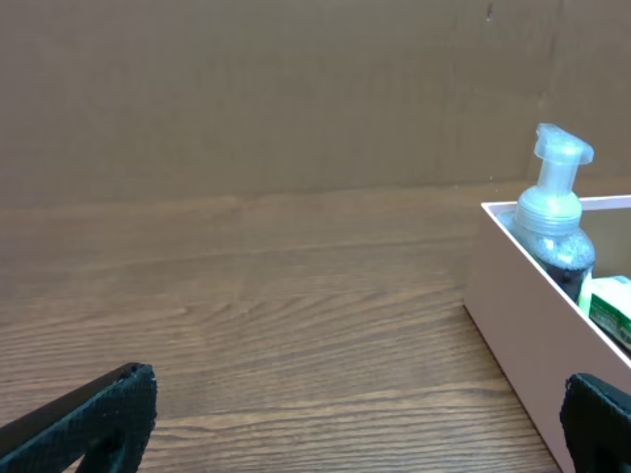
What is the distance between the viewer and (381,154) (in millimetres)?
599

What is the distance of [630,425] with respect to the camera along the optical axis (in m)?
0.067

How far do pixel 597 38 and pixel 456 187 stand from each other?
0.886 feet

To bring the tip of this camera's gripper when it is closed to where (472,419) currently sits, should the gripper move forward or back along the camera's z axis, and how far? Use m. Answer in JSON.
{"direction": "forward", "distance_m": 0.181}

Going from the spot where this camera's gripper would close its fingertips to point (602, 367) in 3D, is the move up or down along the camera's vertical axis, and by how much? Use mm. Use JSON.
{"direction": "down", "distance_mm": 31}

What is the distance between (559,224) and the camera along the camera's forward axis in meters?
0.270

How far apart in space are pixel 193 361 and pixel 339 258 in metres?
0.186

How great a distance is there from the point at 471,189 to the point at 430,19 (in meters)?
0.237

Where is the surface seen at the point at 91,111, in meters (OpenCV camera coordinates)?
(-0.271, -0.153, 0.547)

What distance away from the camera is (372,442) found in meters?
0.268

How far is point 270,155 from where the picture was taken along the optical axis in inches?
23.17

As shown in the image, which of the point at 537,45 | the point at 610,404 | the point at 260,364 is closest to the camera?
the point at 610,404

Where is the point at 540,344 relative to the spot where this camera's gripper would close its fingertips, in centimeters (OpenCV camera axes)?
(13.1, 3.3, 15.5)

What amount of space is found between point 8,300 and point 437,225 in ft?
1.480

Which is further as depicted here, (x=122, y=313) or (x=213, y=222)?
(x=213, y=222)

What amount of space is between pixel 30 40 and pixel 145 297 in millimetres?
330

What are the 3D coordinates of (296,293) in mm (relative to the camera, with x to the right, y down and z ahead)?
(-17, 54, 410)

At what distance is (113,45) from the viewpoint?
20.18 inches

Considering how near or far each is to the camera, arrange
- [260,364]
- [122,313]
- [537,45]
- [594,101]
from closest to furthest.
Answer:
[260,364] < [122,313] < [537,45] < [594,101]

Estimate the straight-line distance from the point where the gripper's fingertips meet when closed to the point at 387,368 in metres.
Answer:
0.240

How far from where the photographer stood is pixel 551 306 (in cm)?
23.6

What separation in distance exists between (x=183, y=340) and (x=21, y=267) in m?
0.233

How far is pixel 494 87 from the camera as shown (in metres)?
0.561

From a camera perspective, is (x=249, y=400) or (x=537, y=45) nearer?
(x=249, y=400)

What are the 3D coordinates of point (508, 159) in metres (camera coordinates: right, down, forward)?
(0.289, -0.116, 0.615)

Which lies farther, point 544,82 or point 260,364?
point 544,82

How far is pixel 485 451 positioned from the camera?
256 millimetres
